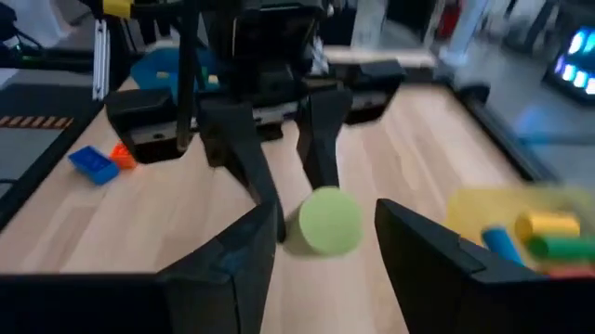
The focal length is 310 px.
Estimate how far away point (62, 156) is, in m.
0.454
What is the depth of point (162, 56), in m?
0.619
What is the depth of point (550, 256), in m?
0.360
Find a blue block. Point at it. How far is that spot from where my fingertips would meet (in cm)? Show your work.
Where the fingertips would meet: at (326, 220), depth ≈ 10.9 cm
Blue block: at (94, 165), depth ≈ 40.7 cm
Forward = object depth - fingertip depth = 40.7 - 10.9 = 29.8 cm
Right of the fingertips ≈ -28.5 cm
Down from the fingertips ≈ -2.3 cm
Straight-line distance = √(forward² + right² + down²) = √(29.8² + (-28.5)² + (-2.3)²) = 41.3 cm
